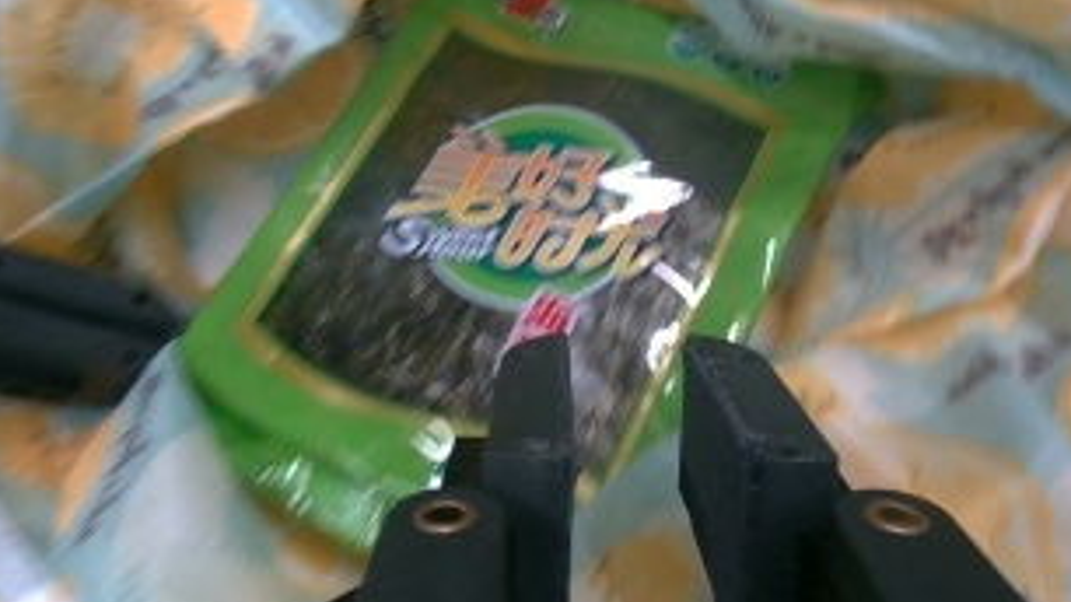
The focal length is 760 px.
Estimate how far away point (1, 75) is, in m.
0.160
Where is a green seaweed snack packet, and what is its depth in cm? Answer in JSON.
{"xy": [561, 176], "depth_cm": 16.7}
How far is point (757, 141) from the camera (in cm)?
16.4
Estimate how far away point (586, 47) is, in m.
0.178
